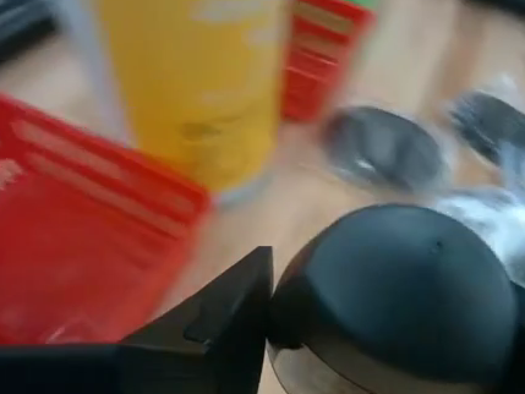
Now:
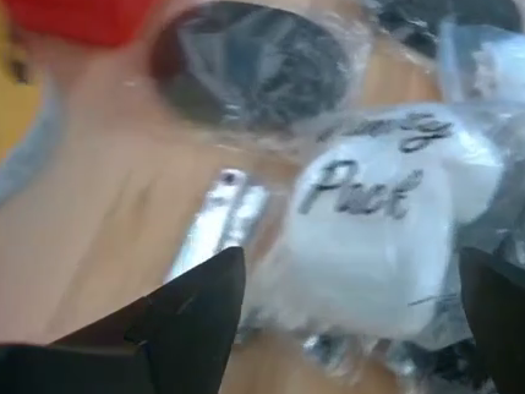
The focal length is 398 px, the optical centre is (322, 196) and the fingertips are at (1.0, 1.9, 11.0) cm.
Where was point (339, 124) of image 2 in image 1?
[439, 189]
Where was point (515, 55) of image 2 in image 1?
out of view
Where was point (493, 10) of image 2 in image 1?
out of view
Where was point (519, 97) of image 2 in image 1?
out of view
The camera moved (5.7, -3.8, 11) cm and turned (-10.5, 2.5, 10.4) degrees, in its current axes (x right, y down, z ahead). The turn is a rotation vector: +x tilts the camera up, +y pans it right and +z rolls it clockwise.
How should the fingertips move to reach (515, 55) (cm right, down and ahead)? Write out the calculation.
Same point in image 1: out of view, so can't triangulate
Depth by eye ≈ 18.0 cm
Right of the camera = (x - centre x) × depth / focal length = (515 - 322) × 18.0 / 398 = 8.7 cm
Down from the camera = (y - centre y) × depth / focal length = (55 - 196) × 18.0 / 398 = -6.4 cm
From the fingertips = (right, down, depth) - fingertips = (8.7, -6.4, 18.0) - (1.0, 1.9, 11.0) = (7.7, -8.3, 7.0) cm
Between the fingers? no
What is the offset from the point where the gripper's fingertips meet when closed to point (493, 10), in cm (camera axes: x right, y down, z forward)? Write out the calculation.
Same point in image 1: out of view, so can't triangulate
Depth by eye ≈ 22.0 cm
Right of the camera ≈ 9.6 cm
Down from the camera ≈ -10.4 cm
From the fingertips = (right, down, depth) - fingertips = (9.6, -10.4, 22.0) - (1.0, 1.9, 11.0) = (8.6, -12.3, 11.0) cm
Between the fingers? no
